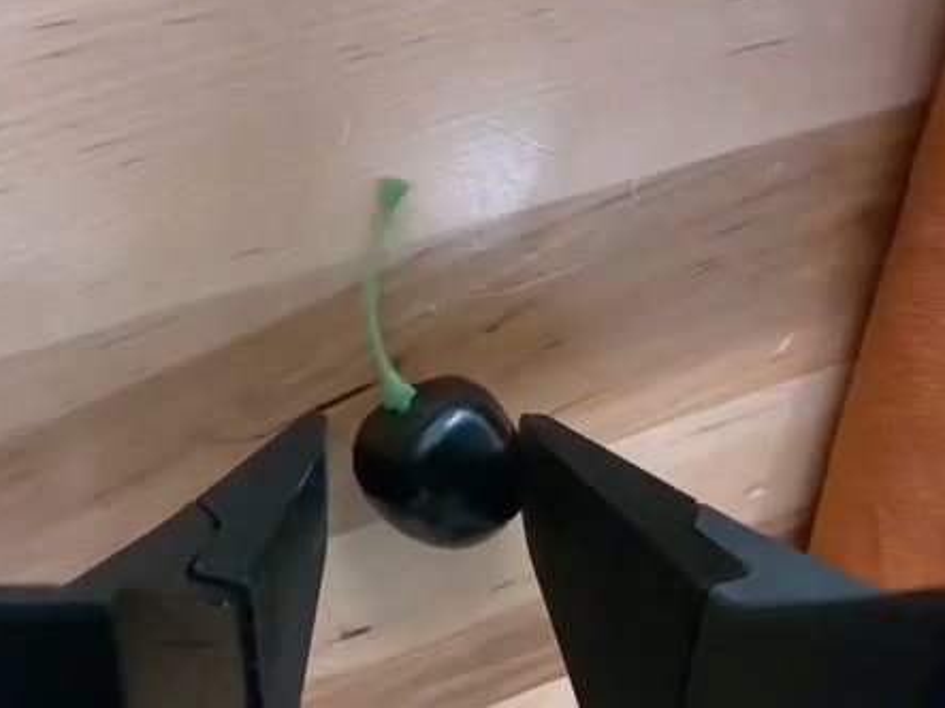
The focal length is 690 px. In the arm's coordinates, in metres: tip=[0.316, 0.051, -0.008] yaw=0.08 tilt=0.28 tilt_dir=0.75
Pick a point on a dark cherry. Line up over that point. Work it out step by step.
Dark cherry: pixel (436, 461)
Going straight down, the gripper lands at: (435, 450)
Error right in the image ≈ -0.002 m
Error up in the image ≈ 0.001 m
Image right, in the arm's axes = (cos(yaw), sin(yaw)) = (cos(0.08), sin(0.08)) = (0.997, 0.080)
Image up, in the arm's axes = (-sin(yaw), cos(yaw)) = (-0.080, 0.997)
Move = error right × image right + error up × image up = -0.002 × (0.997, 0.080) + 0.001 × (-0.080, 0.997) = (-0.002, 0.001) m
New position = tip + move = (0.316, 0.051) + (-0.002, 0.001) = (0.314, 0.052) m
Length of the move = √((-0.002)² + 0.001²) = 0.002 m
Already lined up (within 0.02 m)? 0.002 < 0.02, so yes
